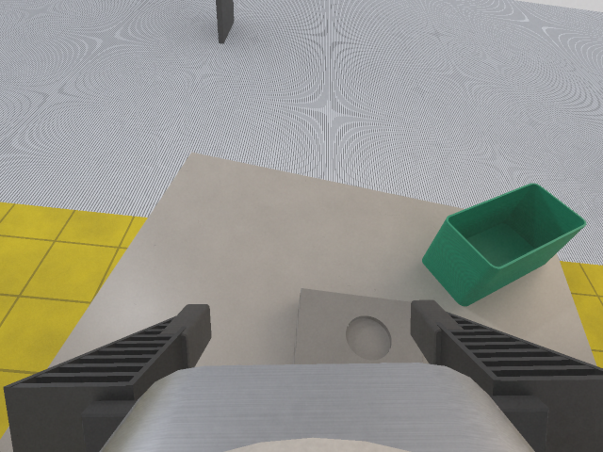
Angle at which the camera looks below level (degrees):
48
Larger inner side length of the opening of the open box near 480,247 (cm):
12.4
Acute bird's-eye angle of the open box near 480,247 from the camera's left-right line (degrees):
28
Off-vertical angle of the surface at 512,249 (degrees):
90
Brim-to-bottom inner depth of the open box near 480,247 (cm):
5.9
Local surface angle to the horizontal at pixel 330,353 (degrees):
0
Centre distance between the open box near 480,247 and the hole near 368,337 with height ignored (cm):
16.9
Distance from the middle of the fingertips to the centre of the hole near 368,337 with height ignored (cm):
7.6
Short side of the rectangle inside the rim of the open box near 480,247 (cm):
5.8
